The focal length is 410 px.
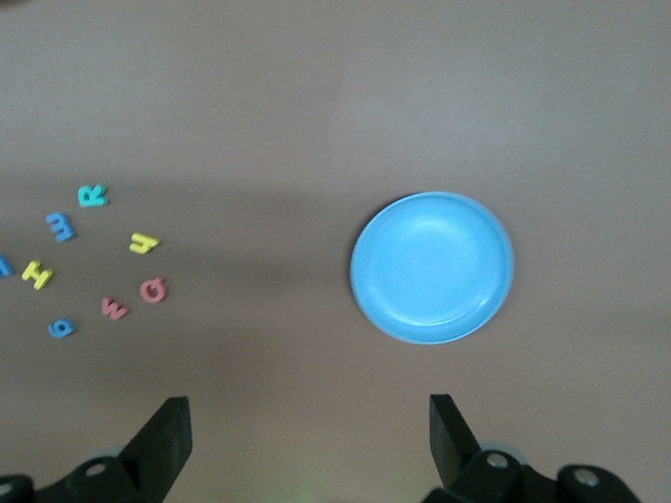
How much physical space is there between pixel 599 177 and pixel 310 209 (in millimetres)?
354

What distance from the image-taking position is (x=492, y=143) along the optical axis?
0.49 m

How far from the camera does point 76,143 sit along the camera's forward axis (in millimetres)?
522

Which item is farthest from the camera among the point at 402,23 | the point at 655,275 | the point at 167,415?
the point at 655,275

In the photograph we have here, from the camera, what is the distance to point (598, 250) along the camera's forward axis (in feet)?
1.67

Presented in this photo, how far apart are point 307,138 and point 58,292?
1.381ft

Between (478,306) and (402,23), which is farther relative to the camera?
(478,306)

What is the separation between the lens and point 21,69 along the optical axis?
50.5 cm

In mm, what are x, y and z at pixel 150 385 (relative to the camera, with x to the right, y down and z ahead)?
(-280, 197, 602)

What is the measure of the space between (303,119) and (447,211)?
209 millimetres

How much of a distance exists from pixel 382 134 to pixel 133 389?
0.52 meters

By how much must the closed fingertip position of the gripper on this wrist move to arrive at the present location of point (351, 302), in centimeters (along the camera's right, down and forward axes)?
(2.9, 0.6, 38.3)

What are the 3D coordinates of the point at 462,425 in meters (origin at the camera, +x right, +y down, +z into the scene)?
(0.038, 0.052, 0.122)

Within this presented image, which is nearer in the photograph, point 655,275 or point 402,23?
point 402,23

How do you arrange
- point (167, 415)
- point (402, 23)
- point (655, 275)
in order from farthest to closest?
1. point (655, 275)
2. point (402, 23)
3. point (167, 415)

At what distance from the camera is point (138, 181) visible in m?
0.53

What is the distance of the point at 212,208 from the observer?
0.53 metres

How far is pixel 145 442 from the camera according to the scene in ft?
0.38

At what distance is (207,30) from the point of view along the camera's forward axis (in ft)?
1.57

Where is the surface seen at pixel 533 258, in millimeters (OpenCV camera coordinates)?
(249, 7, 516)

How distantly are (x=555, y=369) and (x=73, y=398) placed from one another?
709mm

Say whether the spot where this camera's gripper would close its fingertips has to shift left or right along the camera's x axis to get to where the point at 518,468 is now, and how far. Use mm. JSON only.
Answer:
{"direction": "right", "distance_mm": 56}

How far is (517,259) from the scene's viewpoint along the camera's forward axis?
1.699 feet

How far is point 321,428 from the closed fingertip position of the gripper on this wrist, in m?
0.48

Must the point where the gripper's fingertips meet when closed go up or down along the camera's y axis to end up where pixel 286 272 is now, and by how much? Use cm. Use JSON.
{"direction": "up", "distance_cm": 3.3}

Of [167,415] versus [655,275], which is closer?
[167,415]

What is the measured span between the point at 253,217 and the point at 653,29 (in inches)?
20.01
